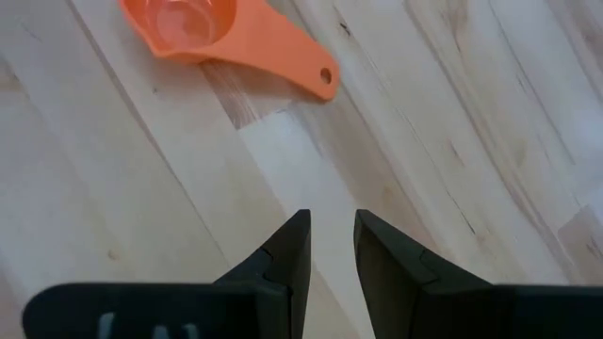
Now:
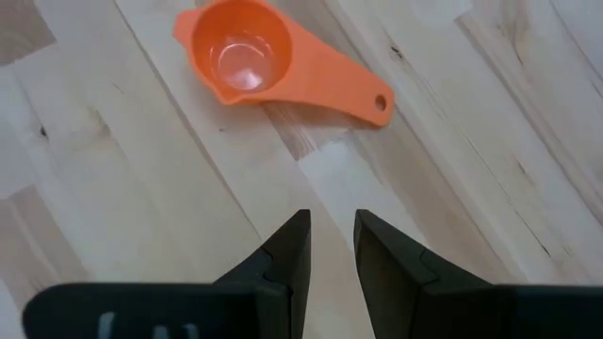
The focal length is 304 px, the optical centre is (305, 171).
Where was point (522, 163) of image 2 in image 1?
[455, 146]
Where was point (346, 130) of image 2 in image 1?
[290, 101]
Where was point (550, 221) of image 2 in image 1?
[476, 201]
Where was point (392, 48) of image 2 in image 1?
[340, 23]
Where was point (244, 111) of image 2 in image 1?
[181, 72]
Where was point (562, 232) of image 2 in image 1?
[486, 211]
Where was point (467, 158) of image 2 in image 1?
[407, 138]
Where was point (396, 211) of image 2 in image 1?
[336, 186]
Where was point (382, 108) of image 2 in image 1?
[327, 82]
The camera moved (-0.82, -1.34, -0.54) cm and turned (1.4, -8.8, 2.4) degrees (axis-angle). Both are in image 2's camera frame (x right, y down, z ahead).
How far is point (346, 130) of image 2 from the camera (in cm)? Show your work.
In image 1: (290, 101)
Lens distortion: small
Corrected for the turn = (290, 101) rotated by (-1.4, 8.8, -2.4) degrees = (334, 108)
Disparity in y = 108 − 130 = -22 px
Pixels from centre = 108 − 171 = -63 px
Depth = (focal length × move down − pixels from centre × move ahead) / disparity = (304 × (-1.34) − (-63) × (-0.54)) / (-22) = (-407.36 − 34.02) / (-22) = -441.38 / (-22) = 20.1 cm
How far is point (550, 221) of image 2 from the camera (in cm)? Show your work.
In image 1: (476, 201)
Lens distortion: small
Corrected for the turn = (476, 201) rotated by (-1.4, 8.8, -2.4) degrees = (546, 203)
Disparity in y = 203 − 221 = -18 px
Pixels from centre = 203 − 171 = 32 px
Depth = (focal length × move down − pixels from centre × move ahead) / disparity = (304 × (-1.34) − 32 × (-0.54)) / (-18) = (-407.36 − (-17.28)) / (-18) = -390.08 / (-18) = 21.7 cm
